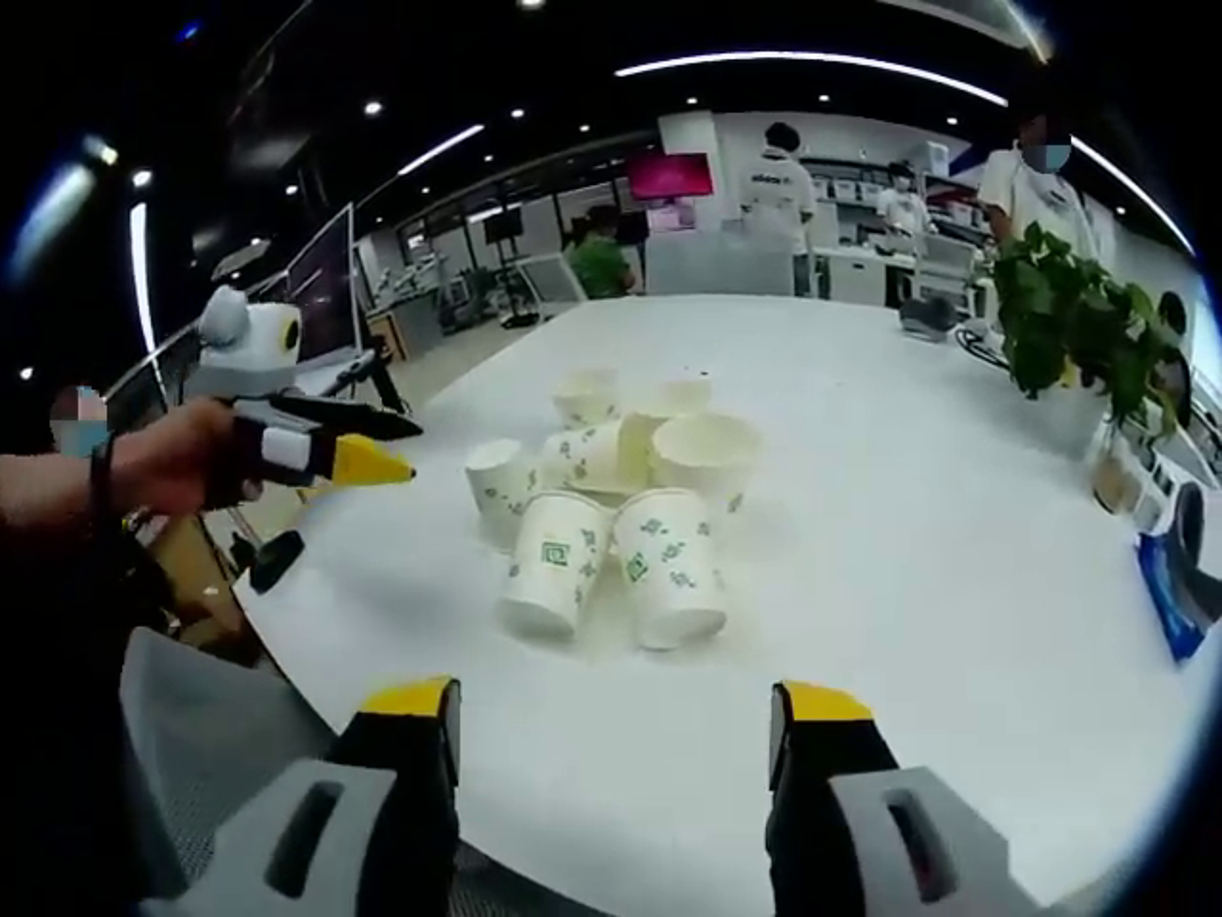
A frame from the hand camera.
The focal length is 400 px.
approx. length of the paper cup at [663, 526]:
9.8 centimeters
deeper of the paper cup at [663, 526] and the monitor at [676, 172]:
the monitor
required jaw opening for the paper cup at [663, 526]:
5.4 centimeters
